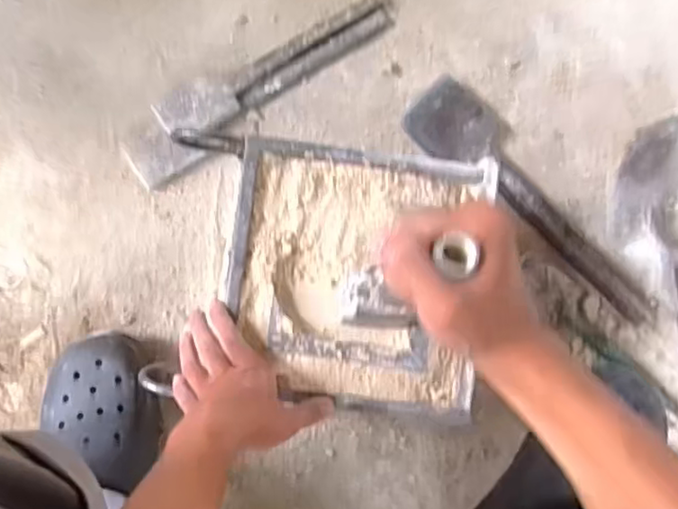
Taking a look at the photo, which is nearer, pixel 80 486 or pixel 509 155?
pixel 80 486

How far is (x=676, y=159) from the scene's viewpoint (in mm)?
728

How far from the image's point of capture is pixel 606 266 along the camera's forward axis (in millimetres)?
728

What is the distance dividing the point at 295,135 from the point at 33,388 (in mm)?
390

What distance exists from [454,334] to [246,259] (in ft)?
0.89

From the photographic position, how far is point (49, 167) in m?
0.69

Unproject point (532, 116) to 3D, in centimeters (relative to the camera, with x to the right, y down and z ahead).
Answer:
(21.0, -14.9, 75.8)

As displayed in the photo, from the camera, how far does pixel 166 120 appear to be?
68.4 centimetres

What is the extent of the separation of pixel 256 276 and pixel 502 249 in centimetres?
27.9

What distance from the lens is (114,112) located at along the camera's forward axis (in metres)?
0.71

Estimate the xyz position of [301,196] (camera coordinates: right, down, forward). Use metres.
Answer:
(-0.036, -0.050, 0.586)

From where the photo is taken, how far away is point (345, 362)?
22.50 inches

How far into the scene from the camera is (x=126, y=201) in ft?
2.27

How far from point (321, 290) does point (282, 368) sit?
0.08m

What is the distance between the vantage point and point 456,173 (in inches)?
23.78

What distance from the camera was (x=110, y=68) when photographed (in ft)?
2.36

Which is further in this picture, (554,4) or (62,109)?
(554,4)

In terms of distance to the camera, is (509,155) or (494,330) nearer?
(494,330)

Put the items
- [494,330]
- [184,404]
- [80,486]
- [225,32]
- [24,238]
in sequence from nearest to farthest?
[494,330]
[80,486]
[184,404]
[24,238]
[225,32]

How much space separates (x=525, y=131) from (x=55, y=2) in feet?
1.77

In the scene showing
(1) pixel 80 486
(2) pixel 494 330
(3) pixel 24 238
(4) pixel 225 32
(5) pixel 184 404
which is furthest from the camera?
(4) pixel 225 32

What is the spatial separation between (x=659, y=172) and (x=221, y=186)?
18.26 inches

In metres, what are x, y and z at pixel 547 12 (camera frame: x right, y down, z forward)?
(0.232, -0.271, 0.788)
